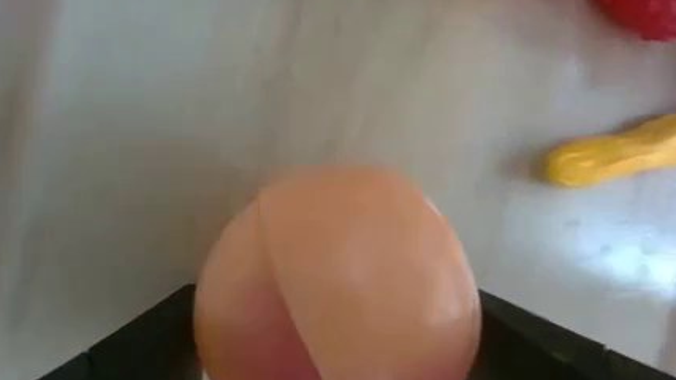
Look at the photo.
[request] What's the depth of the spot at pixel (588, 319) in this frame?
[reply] The depth is 146 mm.
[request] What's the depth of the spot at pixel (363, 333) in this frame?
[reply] The depth is 76 mm.
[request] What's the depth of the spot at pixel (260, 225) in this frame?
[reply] The depth is 79 mm.
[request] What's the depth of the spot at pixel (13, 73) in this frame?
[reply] The depth is 91 mm.
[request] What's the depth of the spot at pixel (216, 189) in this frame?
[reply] The depth is 106 mm.
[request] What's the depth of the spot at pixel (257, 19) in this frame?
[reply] The depth is 107 mm.
